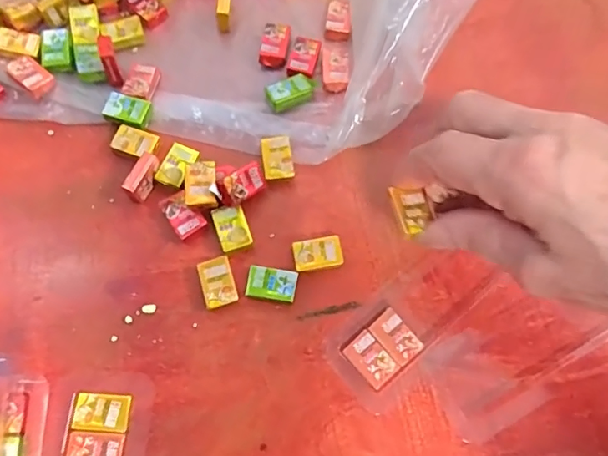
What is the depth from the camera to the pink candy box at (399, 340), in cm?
24.9
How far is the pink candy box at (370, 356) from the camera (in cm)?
24.5
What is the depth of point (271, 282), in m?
0.254
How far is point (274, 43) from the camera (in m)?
0.306
